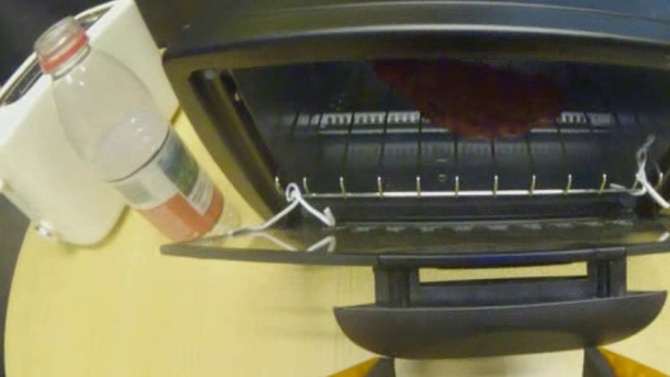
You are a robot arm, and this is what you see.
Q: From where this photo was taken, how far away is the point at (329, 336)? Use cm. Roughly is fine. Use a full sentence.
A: The depth of the point at (329, 336) is 24 cm.
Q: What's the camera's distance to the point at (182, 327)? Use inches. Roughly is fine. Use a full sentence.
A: Looking through the camera, the point at (182, 327) is about 11 in away.
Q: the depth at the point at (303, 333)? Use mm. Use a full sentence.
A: Measured from the camera, the point at (303, 333) is 249 mm away.
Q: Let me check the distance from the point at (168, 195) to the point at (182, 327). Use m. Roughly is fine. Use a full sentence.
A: Going straight from the point at (168, 195) to the point at (182, 327) covers 0.11 m.
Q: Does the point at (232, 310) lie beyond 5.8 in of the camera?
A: Yep
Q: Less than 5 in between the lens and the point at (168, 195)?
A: Nope
